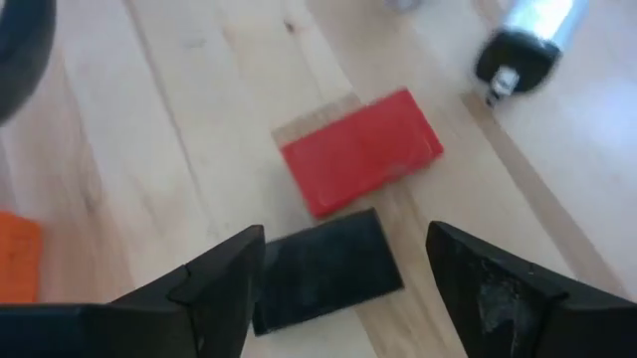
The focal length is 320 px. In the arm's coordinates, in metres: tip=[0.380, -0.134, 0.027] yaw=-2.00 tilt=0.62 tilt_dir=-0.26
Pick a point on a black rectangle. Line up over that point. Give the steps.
Black rectangle: pixel (330, 269)
Where the gripper would land: (352, 242)
Offset right in the picture ≈ -0.009 m
Offset up in the picture ≈ -0.010 m
Picture right, in the arm's axes = (cos(yaw), sin(yaw)) = (cos(-2.00), sin(-2.00)) = (-0.416, -0.909)
Picture up, in the arm's axes = (-sin(yaw), cos(yaw)) = (0.909, -0.416)
Move = offset right · picture right + offset up · picture up = -0.009 · (-0.416, -0.909) + (-0.010) · (0.909, -0.416) = (-0.005, 0.012) m
New position = tip + move = (0.380, -0.134) + (-0.005, 0.012) = (0.375, -0.122) m
Length of the move = √((-0.005)² + 0.012²) = 0.013 m
Lined up already (within 0.02 m)? 0.013 < 0.02, so yes
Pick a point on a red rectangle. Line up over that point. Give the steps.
Red rectangle: pixel (379, 144)
Where the gripper would land: (352, 242)
Offset right in the picture ≈ 0.013 m
Offset up in the picture ≈ 0.041 m
Picture right, in the arm's axes = (cos(yaw), sin(yaw)) = (cos(-2.00), sin(-2.00)) = (-0.416, -0.909)
Picture up, in the arm's axes = (-sin(yaw), cos(yaw)) = (0.909, -0.416)
Move = offset right · picture right + offset up · picture up = 0.013 · (-0.416, -0.909) + 0.041 · (0.909, -0.416) = (0.032, -0.029) m
New position = tip + move = (0.380, -0.134) + (0.032, -0.029) = (0.412, -0.163) m
Length of the move = √(0.032² + (-0.029)²) = 0.043 m
Lined up already (within 0.02 m)? 0.043 ≥ 0.02, so no
